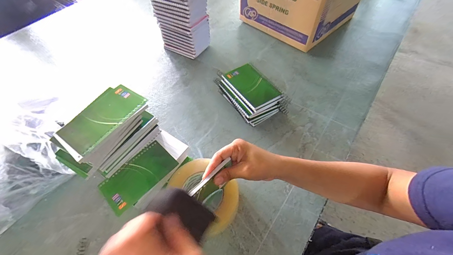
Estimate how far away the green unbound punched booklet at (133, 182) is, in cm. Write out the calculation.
Opposite edges: (107, 202), (168, 153)
Physical span ≈ 14.4 cm
Span in the image = sqrt((168 - 107)^2 + (202 - 153)^2) = 78 px
Focal length ≈ 210 px
Depth = focal length * physical span / span in the image = 210 * 14.4 / 78 = 38.8 cm
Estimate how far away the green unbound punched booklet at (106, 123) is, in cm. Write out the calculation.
Opposite edges: (65, 149), (134, 91)
Physical span ≈ 14.8 cm
Span in the image = sqrt((134 - 65)^2 + (149 - 91)^2) = 90 px
Depth = focal length * physical span / span in the image = 210 * 14.8 / 90 = 34.5 cm
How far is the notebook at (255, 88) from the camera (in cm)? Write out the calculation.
Opposite edges: (221, 75), (281, 94)
Physical span ≈ 14.6 cm
Span in the image = sqrt((281 - 221)^2 + (94 - 75)^2) = 63 px
Depth = focal length * physical span / span in the image = 210 * 14.6 / 63 = 48.7 cm
